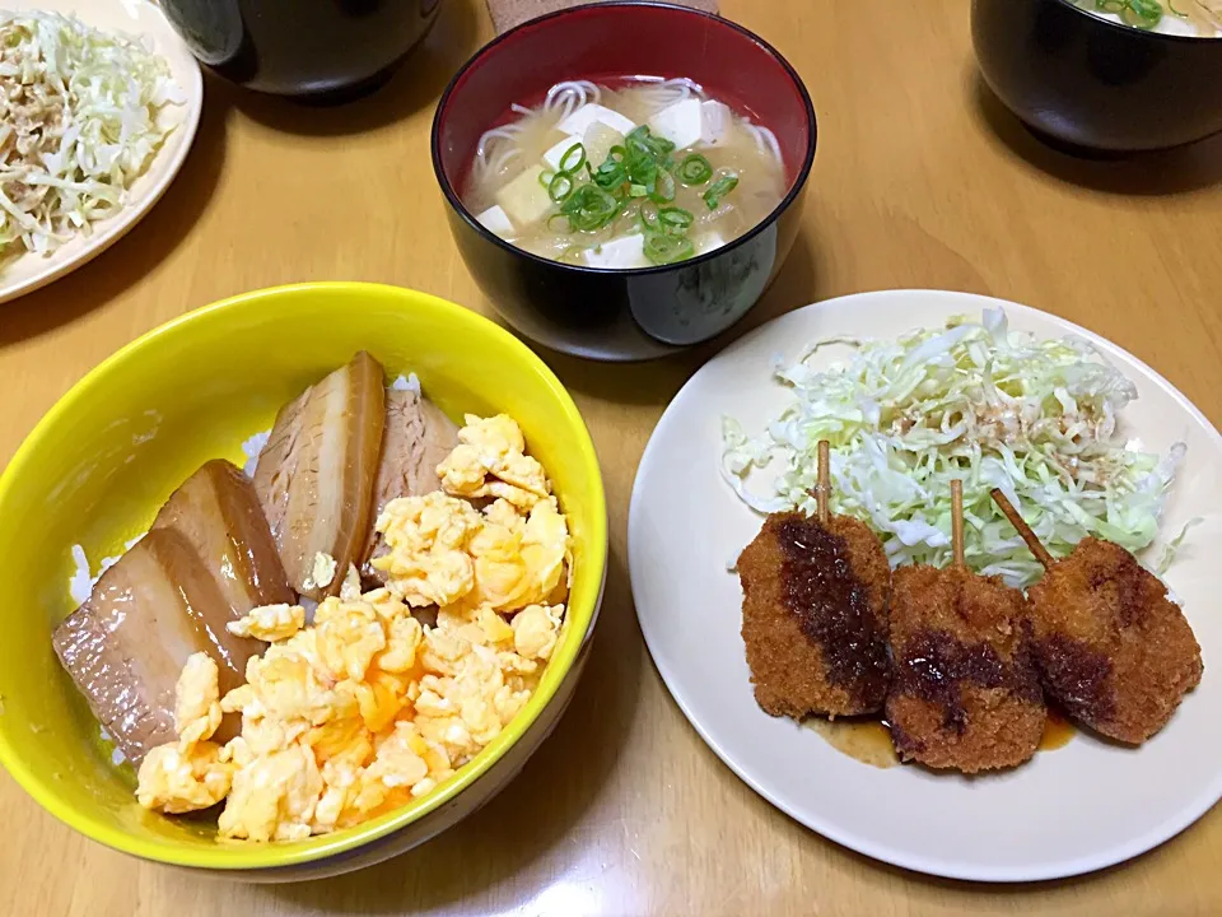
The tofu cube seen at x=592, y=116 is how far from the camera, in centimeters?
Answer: It's 40.4 cm away.
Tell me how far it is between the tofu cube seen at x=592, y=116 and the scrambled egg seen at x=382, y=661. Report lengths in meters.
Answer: 0.188 m
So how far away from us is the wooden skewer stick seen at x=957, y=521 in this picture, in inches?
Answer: The camera is 14.1 in from the wooden skewer stick seen at x=957, y=521.
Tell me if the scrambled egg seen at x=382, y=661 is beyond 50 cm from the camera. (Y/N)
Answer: N
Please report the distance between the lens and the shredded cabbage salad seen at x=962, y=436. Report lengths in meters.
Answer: Roughly 0.382 m.
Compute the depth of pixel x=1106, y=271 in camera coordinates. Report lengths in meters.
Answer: Depth: 0.417 m.
